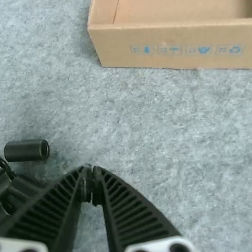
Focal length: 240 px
Actual length of the sleeves at (27, 150), please. Use inches. Just the number.
=> 1.5
Report the depth value at the sleeves at (27, 150). Use inches. Just the number.
=> 7.7
Would you mind estimating how wide the sleeves at (27, 150) is in inches? Just the number.
=> 0.7
